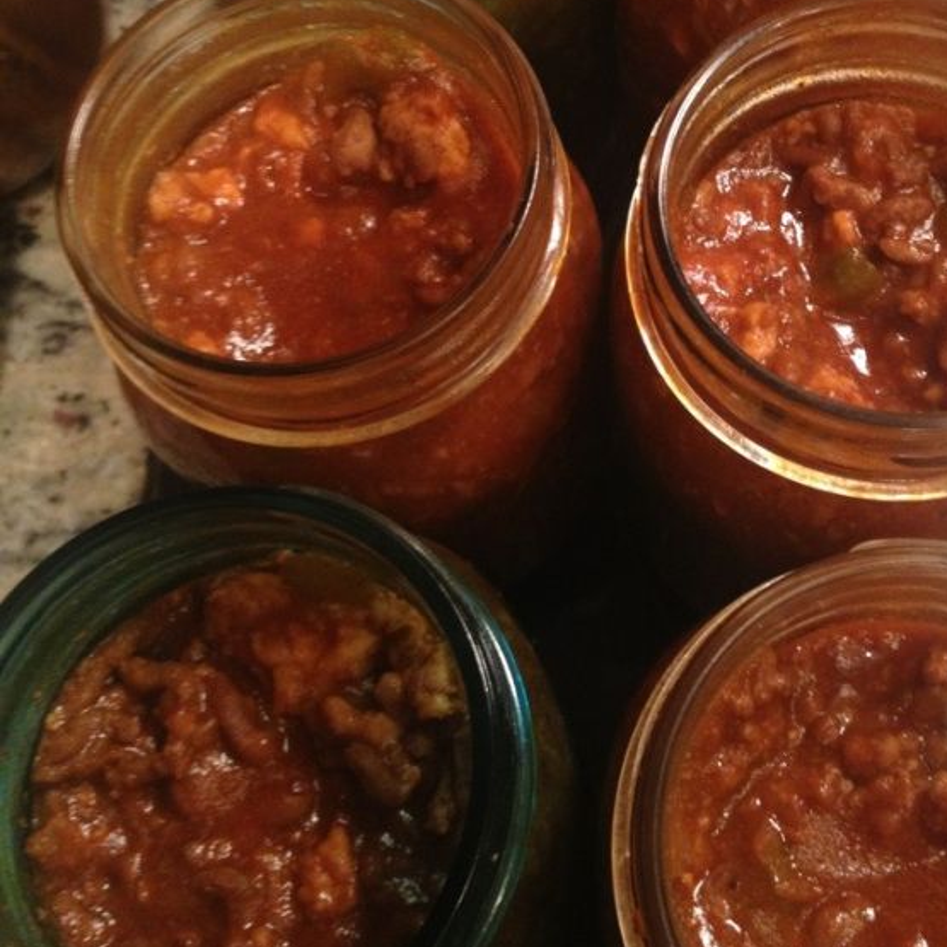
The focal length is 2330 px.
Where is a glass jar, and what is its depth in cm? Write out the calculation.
Location: (398, 395)
Opposite edges: (162, 5), (541, 553)
Span in pixels = √((541 − 162)² + (553 − 5)²) = 666 px
Physical span ≈ 11.1 cm
Depth = focal length × physical span ÷ span in pixels = 2330 × 11.1 ÷ 666 = 38.8 cm
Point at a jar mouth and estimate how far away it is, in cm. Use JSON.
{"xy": [826, 82], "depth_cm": 40.3}
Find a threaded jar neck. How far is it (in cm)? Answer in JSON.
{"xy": [920, 74], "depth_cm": 40.1}
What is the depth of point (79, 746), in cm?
36.6
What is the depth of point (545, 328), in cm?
39.1
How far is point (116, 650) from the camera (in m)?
0.374
